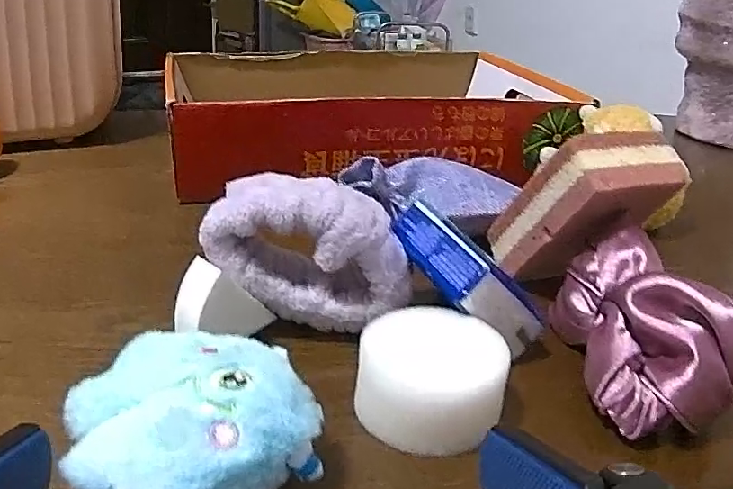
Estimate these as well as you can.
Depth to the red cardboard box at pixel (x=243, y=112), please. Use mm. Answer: 438 mm
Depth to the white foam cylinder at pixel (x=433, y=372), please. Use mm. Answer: 237 mm
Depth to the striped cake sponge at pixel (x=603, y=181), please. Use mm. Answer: 276 mm
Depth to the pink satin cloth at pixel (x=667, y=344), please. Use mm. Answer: 235 mm
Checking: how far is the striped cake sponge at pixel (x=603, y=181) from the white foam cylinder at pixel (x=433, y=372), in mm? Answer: 125 mm
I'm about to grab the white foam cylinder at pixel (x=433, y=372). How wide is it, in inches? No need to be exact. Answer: 2 in
